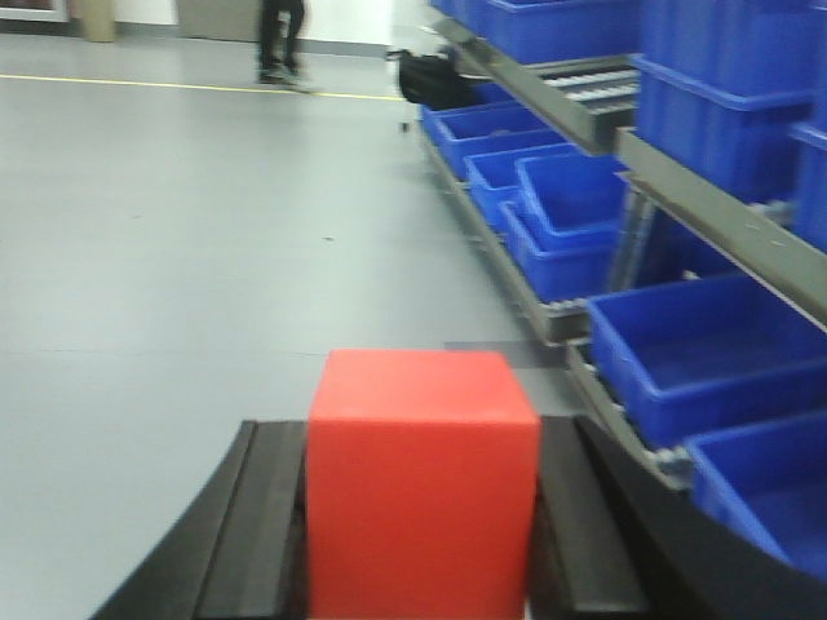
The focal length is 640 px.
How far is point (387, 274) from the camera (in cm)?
218.0
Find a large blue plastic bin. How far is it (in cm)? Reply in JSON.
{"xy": [699, 355], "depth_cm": 134.8}
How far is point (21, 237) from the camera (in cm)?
223.7
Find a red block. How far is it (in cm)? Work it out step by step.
Position in the image: (423, 442)
Edges: (307, 483), (535, 488)
Apparent size = √((535 - 307)² + (488 - 483)²) = 228 px
Real size ≈ 3.4 cm
Distance from the camera = focal length · real size / apparent size = 640 · 3.4 / 228 = 9.5 cm
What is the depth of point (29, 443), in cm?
140.9
